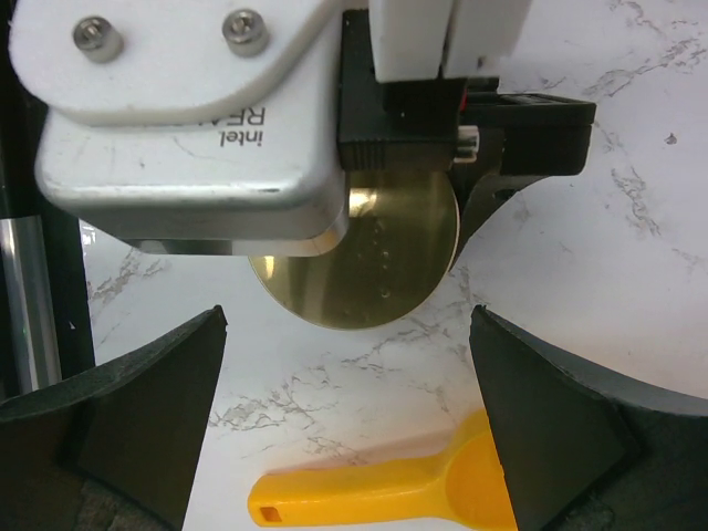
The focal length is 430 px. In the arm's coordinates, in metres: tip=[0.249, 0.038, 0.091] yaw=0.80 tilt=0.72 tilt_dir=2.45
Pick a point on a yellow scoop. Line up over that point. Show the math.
Yellow scoop: at (456, 486)
Going straight down, the gripper lands at: (350, 310)
Offset right in the picture: about 0.048 m
Offset up in the picture: about -0.091 m
Picture right, in the arm's axes = (cos(yaw), sin(yaw)) = (cos(0.80), sin(0.80)) = (0.697, 0.717)
Picture up, in the arm's axes = (-sin(yaw), cos(yaw)) = (-0.717, 0.697)
Move = offset right * picture right + offset up * picture up = 0.048 * (0.697, 0.717) + (-0.091) * (-0.717, 0.697) = (0.099, -0.029) m
Target = tip + move = (0.249, 0.038) + (0.099, -0.029) = (0.348, 0.009) m
Length of the move = sqrt(0.099^2 + (-0.029)^2) = 0.103 m
Lined up before moving (within 0.02 m)? 0.103 >= 0.02, so no
